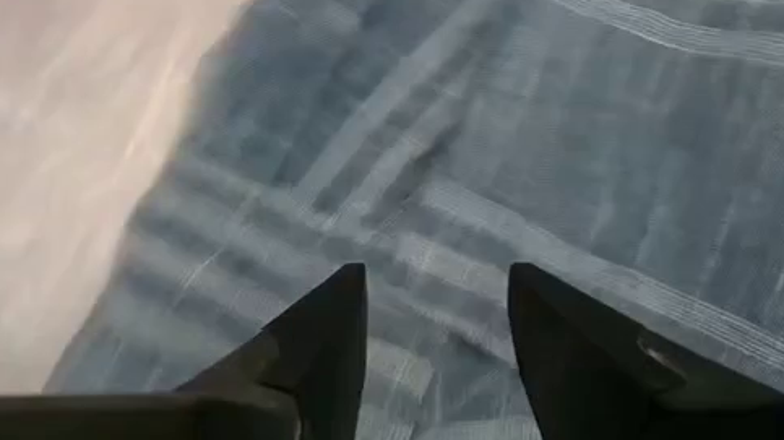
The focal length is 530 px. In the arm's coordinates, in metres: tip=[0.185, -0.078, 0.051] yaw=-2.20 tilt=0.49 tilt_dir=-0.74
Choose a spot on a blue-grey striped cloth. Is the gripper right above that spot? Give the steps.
Blue-grey striped cloth: at (572, 86)
Spot straight below the gripper: (418, 284)
Gap right in the picture ≈ 0.046 m
Gap up in the picture ≈ 0.057 m
Picture right, in the arm's axes = (cos(yaw), sin(yaw)) = (cos(-2.20), sin(-2.20)) = (-0.589, -0.808)
Picture up, in the arm's axes = (-sin(yaw), cos(yaw)) = (0.808, -0.589)
Move = gap right × picture right + gap up × picture up = 0.046 × (-0.589, -0.808) + 0.057 × (0.808, -0.589) = (0.019, -0.071) m
Target = tip + move = (0.185, -0.078) + (0.019, -0.071) = (0.204, -0.149) m
Length of the move = √(0.019² + (-0.071)²) = 0.073 m
Lined up (within 0.02 m)? 0.073 ≥ 0.02, so no
